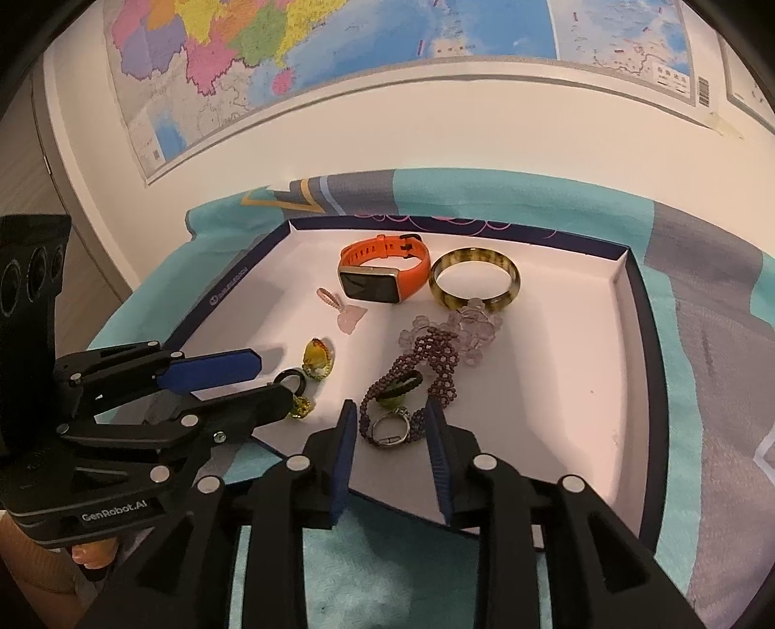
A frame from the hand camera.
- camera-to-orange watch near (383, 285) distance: 7 inches
